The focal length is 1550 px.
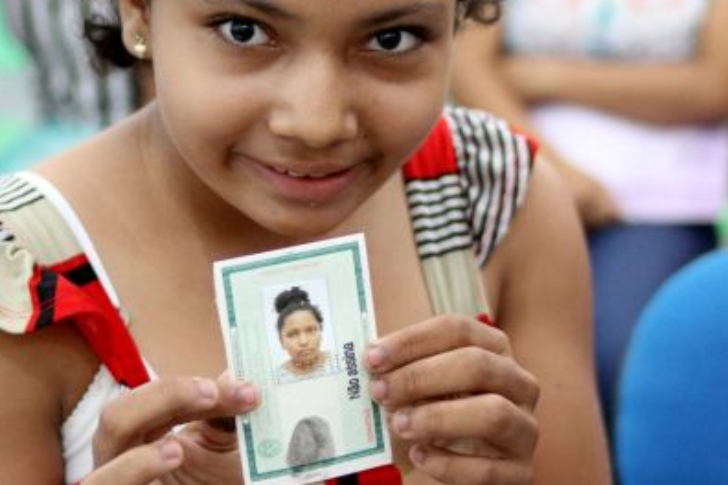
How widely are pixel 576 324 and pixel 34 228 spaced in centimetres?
53

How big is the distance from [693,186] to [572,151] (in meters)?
0.26

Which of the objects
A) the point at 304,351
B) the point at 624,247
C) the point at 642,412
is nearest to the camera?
the point at 304,351

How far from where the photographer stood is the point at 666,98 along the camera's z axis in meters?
3.31

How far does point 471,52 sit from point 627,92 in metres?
0.34

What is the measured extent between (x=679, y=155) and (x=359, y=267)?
2287mm

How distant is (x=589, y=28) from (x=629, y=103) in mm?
201

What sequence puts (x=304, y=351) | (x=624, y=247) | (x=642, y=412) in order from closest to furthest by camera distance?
(x=304, y=351) < (x=642, y=412) < (x=624, y=247)

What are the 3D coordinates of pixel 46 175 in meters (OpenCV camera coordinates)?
(-0.28, -0.06, 1.37)

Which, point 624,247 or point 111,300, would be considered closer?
point 111,300

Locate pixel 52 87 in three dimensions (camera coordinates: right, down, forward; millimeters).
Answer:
(-724, -361, 3559)

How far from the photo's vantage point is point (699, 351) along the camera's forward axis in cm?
192

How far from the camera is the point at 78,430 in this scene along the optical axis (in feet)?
4.25

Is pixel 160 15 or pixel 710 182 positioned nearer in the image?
pixel 160 15

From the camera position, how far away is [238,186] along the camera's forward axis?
4.09ft

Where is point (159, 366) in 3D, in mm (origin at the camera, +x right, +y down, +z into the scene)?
(-175, 106, 1314)

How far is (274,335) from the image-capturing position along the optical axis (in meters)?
1.16

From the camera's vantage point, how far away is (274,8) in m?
1.16

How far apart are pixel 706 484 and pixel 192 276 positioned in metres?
0.85

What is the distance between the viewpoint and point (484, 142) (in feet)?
4.93

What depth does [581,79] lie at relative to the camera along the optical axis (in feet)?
10.9

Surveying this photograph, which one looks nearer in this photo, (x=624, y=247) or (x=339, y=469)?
(x=339, y=469)

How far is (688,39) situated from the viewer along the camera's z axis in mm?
3396
